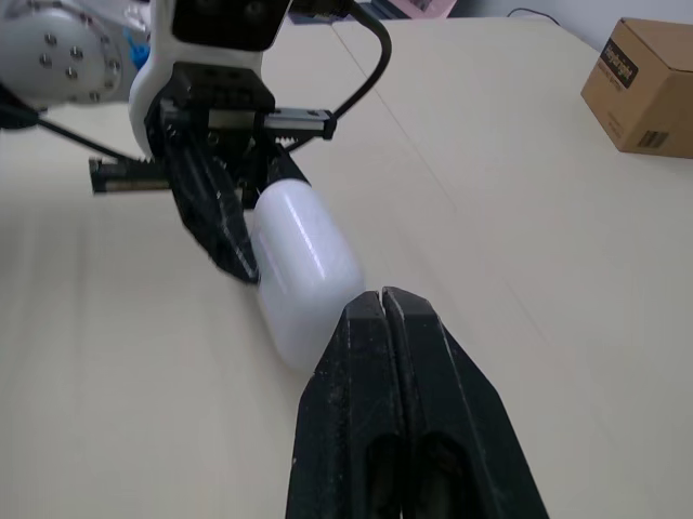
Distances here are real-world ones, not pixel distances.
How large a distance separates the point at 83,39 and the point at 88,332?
0.167m

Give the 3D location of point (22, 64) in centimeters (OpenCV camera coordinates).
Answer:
(-15.9, -9.6, 20.4)

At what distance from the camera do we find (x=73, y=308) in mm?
271

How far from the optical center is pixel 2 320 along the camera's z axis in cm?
25.9

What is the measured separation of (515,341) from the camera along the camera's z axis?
0.304 meters

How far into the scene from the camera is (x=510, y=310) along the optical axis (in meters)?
0.322

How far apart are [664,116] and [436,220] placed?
309mm

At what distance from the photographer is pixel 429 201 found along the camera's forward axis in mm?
400

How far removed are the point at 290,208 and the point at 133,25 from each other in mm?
152

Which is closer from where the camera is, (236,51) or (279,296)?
(279,296)

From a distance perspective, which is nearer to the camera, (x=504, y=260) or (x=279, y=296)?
(x=279, y=296)

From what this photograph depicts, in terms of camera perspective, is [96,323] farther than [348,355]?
Yes

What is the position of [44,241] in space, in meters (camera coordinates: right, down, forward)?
(-0.219, -0.014, 0.303)

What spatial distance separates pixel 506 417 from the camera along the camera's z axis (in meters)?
0.062

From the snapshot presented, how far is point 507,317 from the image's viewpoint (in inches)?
12.51

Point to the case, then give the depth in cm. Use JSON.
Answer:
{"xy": [305, 269], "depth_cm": 11.8}

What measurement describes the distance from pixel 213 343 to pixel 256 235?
0.467 feet

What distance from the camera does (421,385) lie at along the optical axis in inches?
2.46
